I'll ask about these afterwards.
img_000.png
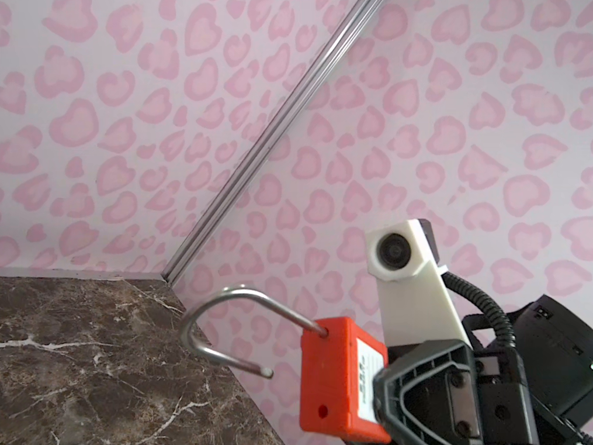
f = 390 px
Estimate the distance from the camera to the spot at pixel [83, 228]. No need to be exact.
roughly 27 in
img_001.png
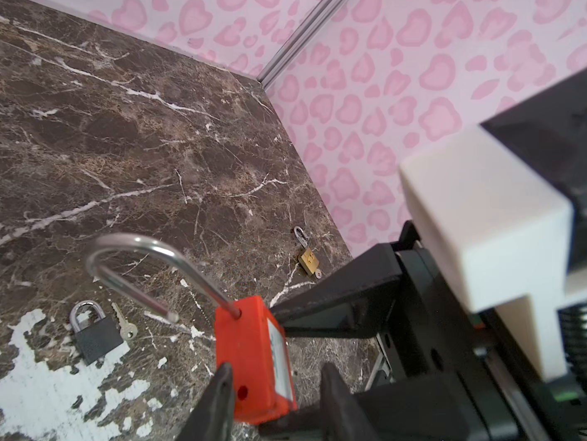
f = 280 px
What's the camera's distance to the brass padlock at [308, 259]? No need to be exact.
roughly 21 in
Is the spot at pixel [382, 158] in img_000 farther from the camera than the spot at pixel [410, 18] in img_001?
yes
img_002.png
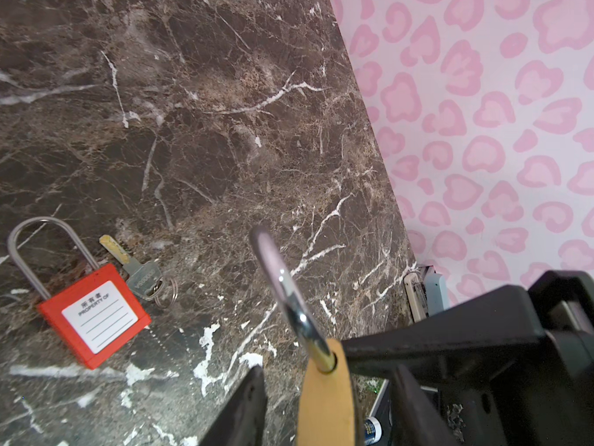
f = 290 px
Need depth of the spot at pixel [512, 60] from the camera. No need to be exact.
roughly 17 in
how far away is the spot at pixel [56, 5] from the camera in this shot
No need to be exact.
roughly 9 in
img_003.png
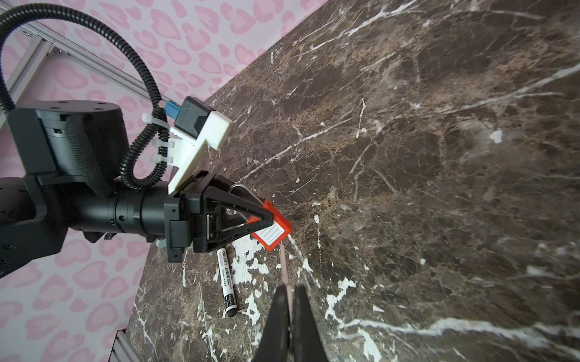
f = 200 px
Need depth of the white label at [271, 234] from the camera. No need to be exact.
roughly 10 in
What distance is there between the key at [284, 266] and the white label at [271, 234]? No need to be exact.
roughly 2 in
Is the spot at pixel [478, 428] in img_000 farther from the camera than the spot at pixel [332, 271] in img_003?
no
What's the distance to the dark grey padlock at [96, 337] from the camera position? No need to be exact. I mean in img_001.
roughly 9 in
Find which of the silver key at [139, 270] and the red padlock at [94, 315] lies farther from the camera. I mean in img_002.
the silver key
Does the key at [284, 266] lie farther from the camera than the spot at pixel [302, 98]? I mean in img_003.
no
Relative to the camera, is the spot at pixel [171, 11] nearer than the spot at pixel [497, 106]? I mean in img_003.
no
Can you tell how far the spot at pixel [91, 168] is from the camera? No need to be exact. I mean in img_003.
roughly 7 in
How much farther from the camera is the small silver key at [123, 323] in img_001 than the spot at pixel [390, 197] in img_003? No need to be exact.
2 in
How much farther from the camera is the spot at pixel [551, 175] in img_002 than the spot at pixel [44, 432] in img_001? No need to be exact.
11 in
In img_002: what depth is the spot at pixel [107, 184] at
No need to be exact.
roughly 9 in
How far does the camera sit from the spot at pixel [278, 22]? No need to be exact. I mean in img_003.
roughly 19 in
